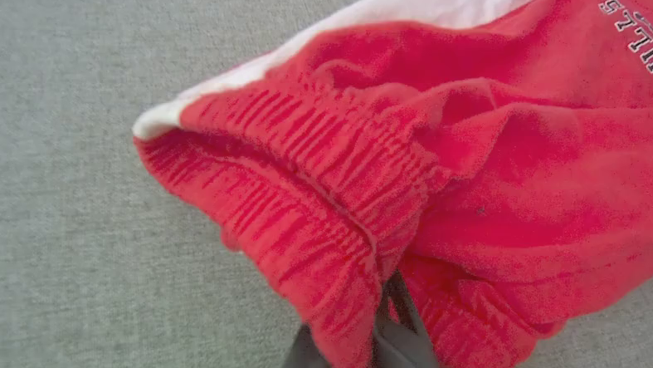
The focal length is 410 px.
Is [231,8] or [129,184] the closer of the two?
[129,184]

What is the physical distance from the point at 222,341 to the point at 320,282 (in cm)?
5.1

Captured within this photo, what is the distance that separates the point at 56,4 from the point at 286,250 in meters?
0.18

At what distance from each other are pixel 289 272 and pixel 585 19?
217mm

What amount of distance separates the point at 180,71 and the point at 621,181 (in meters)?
0.17

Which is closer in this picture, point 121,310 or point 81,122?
point 121,310

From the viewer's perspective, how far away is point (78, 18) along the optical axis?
19.0 centimetres

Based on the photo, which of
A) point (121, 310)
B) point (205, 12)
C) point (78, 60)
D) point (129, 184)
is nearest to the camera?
point (121, 310)

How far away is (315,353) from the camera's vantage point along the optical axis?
74 mm

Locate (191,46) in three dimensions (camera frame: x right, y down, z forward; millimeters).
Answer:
(-56, -57, 187)

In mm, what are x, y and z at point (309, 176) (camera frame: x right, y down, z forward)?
(-3, -1, 84)

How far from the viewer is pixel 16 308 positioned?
11.3cm

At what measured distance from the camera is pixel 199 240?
130 millimetres

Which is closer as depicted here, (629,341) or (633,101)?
(629,341)

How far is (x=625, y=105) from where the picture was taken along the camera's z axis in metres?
0.18

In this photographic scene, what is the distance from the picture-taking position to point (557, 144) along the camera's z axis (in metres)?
0.14

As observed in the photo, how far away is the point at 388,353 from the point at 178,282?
73mm

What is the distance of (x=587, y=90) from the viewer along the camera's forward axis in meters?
0.18

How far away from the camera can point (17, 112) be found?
0.15 m

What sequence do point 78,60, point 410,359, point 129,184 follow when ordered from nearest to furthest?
point 410,359
point 129,184
point 78,60

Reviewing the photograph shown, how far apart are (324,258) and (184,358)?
5.8 centimetres

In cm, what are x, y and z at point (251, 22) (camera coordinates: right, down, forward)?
(-3.4, -7.4, 20.4)

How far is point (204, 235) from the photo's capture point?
0.13 meters
